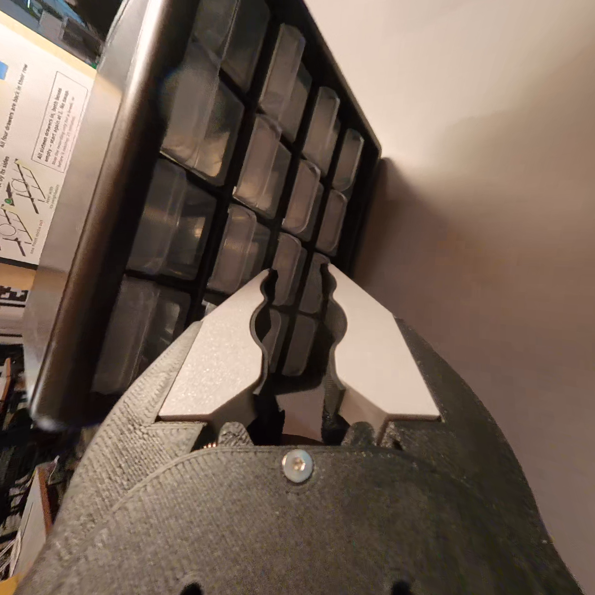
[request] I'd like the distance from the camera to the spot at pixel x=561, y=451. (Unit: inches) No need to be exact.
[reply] 6 in
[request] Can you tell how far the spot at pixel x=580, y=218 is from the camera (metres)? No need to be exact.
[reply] 0.17 m
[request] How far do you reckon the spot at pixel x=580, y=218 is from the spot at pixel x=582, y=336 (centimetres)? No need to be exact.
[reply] 8 cm
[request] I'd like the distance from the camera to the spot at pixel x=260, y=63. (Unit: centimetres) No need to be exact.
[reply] 15 cm
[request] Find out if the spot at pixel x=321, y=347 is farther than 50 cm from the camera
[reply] nope
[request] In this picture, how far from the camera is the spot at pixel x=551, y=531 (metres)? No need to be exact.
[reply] 0.15 m
